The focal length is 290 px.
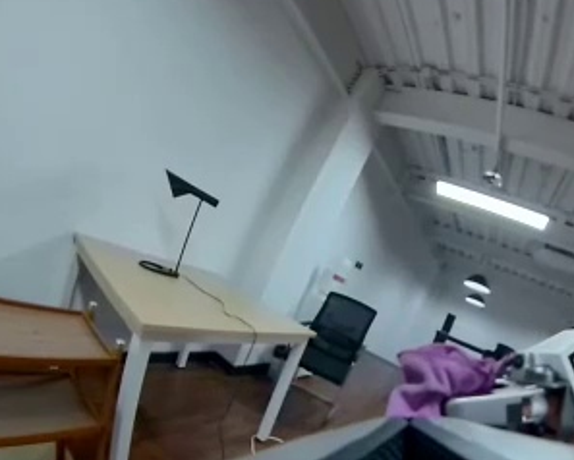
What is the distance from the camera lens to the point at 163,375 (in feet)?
6.065

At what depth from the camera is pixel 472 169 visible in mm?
3262

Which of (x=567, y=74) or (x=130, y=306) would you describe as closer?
(x=130, y=306)

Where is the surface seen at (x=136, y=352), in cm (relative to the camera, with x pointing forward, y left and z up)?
(83.4, 46.5, -34.2)

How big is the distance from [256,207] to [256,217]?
76mm

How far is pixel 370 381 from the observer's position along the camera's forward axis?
3.204 m

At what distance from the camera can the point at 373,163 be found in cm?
354.1

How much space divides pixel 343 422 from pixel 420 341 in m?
3.273

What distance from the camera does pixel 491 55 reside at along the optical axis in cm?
165.6

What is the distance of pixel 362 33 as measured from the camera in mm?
2266

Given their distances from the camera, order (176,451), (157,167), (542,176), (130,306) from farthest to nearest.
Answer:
(542,176) → (157,167) → (176,451) → (130,306)

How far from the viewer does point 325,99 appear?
253.7cm

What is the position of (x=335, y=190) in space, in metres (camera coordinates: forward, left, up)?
(2.640, -0.423, 0.364)

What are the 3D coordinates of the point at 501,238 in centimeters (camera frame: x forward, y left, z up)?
(404.3, -358.0, -5.2)

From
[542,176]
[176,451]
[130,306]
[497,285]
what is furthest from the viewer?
[497,285]

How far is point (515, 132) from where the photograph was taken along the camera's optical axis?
1.832 metres

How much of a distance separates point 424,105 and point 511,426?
9.114 feet

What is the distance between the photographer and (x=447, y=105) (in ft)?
7.394

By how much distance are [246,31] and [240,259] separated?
5.243ft

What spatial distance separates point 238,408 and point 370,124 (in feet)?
8.764

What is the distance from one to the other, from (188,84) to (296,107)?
918mm

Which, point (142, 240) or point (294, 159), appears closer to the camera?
point (142, 240)

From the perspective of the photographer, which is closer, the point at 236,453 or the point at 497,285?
the point at 236,453
